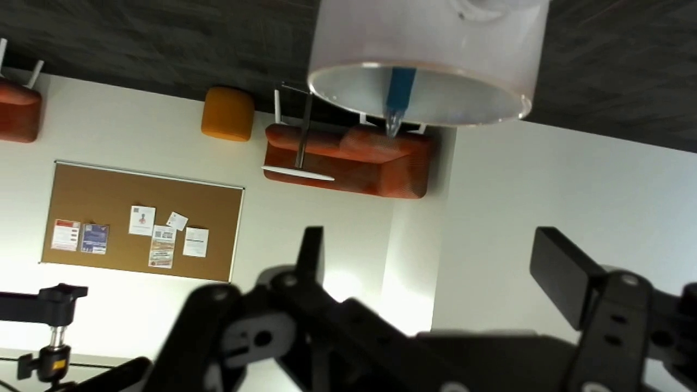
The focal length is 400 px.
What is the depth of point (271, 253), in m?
4.591
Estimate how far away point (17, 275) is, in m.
4.412
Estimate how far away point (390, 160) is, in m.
3.639
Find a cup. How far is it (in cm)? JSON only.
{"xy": [435, 38], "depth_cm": 12.5}
